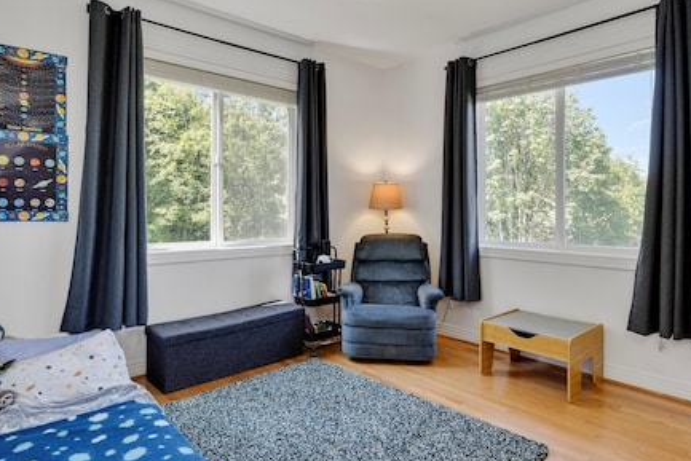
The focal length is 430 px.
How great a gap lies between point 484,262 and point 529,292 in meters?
0.44

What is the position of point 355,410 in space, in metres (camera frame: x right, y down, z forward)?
(0.06, 1.04, 2.58)

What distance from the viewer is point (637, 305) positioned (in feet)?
8.99

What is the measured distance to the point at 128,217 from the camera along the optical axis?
2.83 metres

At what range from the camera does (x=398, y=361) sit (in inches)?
134

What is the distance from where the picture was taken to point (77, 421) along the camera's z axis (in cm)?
173

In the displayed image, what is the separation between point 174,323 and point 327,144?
2.03 m

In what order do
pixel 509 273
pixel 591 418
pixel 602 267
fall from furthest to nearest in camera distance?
1. pixel 509 273
2. pixel 602 267
3. pixel 591 418

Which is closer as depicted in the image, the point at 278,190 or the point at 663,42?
the point at 663,42

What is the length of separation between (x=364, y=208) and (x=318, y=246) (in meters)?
0.84

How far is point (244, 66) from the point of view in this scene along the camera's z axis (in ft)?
11.5

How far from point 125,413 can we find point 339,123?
3.08 m

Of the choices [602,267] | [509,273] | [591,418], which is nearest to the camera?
[591,418]

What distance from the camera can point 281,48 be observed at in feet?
12.2

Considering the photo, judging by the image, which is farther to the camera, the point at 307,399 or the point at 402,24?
the point at 402,24

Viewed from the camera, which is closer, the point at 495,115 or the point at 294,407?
the point at 294,407

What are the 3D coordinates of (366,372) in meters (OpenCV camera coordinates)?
(0.16, 1.03, 3.22)

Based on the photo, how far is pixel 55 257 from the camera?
272 centimetres

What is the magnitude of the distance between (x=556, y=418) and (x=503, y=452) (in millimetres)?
581

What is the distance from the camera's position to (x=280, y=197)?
155 inches

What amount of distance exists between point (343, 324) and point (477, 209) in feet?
5.00

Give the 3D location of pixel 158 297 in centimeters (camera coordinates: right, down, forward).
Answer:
(-133, 47, 316)

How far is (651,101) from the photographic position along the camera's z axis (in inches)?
110
